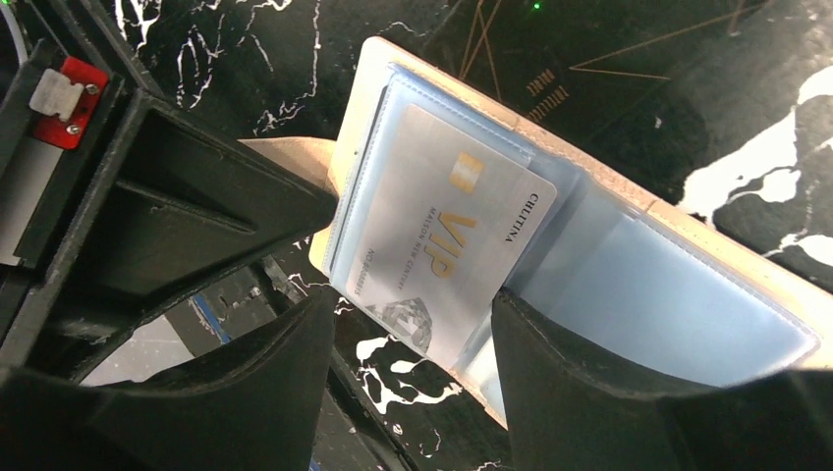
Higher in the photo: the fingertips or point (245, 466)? The fingertips.
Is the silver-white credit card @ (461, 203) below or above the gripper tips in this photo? Above.
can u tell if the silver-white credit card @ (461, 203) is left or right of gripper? Right.
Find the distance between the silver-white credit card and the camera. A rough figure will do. 5 inches.
